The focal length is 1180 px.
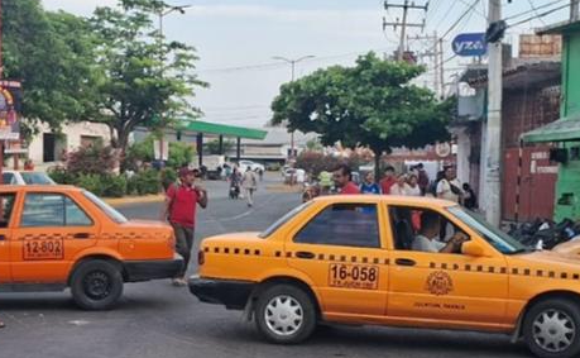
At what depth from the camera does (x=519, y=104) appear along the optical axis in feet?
112

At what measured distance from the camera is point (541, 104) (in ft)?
107

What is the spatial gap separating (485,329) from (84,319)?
4576mm

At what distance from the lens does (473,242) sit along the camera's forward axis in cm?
1063

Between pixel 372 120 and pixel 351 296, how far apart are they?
29.8 meters

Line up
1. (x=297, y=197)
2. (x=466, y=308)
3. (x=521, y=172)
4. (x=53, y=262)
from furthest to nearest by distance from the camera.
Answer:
(x=297, y=197) → (x=521, y=172) → (x=53, y=262) → (x=466, y=308)

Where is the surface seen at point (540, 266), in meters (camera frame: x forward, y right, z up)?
(10.49, 2.24, -0.78)

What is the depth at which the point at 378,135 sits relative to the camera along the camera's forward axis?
41.3 metres

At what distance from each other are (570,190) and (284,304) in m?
18.5

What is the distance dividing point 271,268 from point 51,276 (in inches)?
135

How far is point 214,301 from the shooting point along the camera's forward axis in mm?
11391

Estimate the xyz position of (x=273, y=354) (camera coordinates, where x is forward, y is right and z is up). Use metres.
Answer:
(10.51, -0.15, -1.58)

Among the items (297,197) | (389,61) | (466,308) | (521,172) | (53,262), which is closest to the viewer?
(466,308)

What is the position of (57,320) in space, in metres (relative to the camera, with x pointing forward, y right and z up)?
(12.68, -2.52, -1.53)

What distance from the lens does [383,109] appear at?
41450 millimetres

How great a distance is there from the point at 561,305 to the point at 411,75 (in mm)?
32627

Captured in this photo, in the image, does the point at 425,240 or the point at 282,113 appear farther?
the point at 282,113

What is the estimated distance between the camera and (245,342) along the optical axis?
11237 mm

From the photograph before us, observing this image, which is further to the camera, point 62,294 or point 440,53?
point 440,53

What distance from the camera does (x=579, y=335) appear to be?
10.3 metres

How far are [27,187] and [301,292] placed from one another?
4.06m

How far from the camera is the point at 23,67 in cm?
3422

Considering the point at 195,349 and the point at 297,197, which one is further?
the point at 297,197
